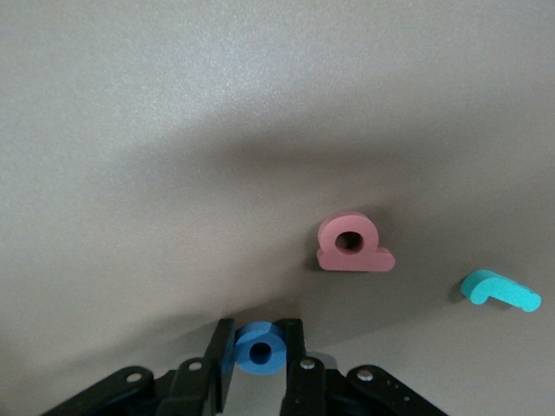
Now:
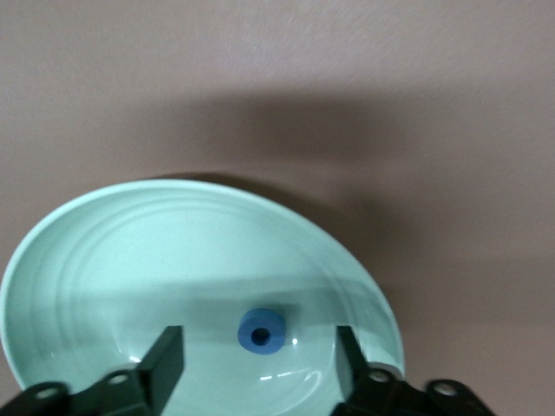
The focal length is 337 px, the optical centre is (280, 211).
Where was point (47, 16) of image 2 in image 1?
out of view
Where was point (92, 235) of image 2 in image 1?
out of view
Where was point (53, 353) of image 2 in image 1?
out of view
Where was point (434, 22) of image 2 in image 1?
out of view
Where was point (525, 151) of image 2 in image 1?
out of view
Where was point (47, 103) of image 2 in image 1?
out of view
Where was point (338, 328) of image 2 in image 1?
on the gripper
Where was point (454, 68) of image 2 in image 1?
out of view
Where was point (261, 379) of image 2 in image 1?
out of view
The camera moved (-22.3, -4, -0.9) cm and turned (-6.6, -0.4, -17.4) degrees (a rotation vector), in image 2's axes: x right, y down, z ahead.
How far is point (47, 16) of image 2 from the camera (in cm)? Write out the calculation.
Same point in image 1: out of view, so can't triangulate
Depth ≈ 13.4 cm
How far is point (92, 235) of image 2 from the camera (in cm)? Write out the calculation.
Same point in image 1: out of view, so can't triangulate
Depth ≈ 15.9 cm
